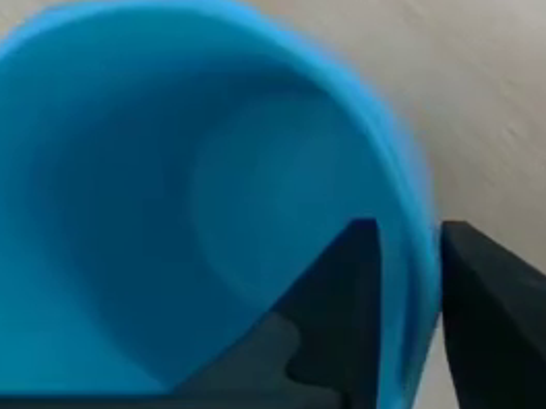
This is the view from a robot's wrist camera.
greater camera distance (the spot at (276,215), the spot at (110,368)):
spot at (276,215)
the spot at (36,374) camera range (millimetres):
138
deeper object, the spot at (542,137) vs the spot at (58,389):
spot at (542,137)
greater camera distance (the spot at (166,360), the spot at (520,341)):
spot at (166,360)
Distance (the spot at (36,374), the spot at (58,389)) (millimetres):
5
